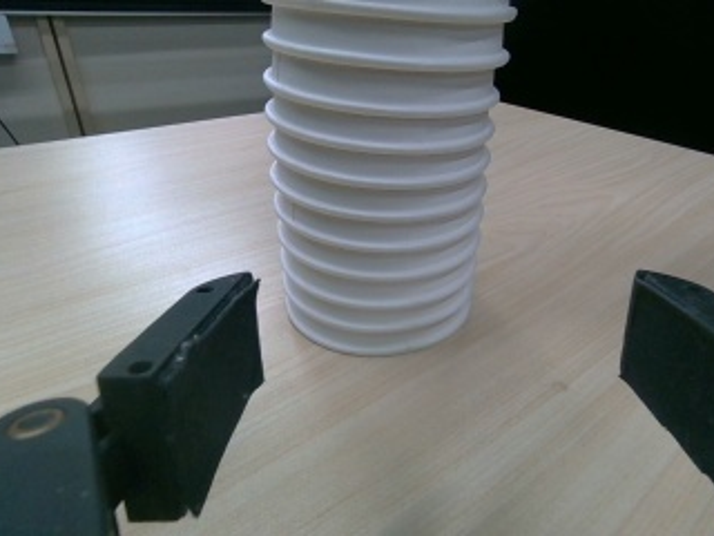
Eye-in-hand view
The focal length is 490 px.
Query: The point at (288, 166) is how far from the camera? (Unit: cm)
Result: 17.2
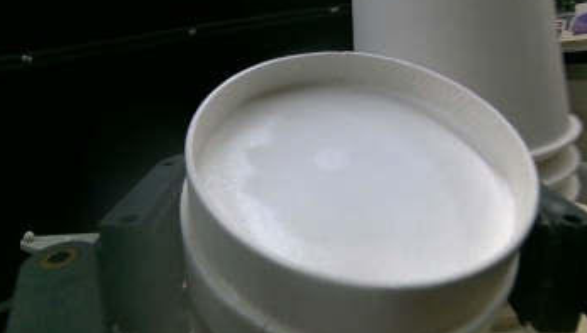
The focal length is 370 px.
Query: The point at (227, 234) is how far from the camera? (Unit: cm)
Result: 6.0
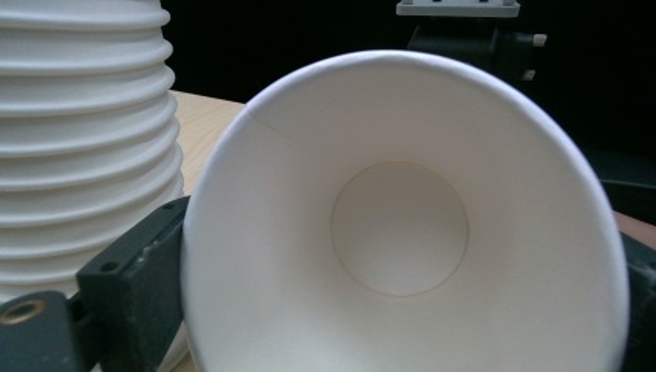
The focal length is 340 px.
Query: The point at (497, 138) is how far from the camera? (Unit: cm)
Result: 6.8
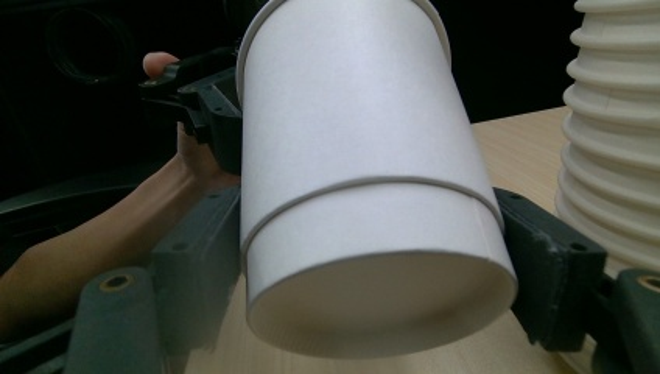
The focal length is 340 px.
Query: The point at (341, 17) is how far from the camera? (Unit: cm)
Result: 8.0
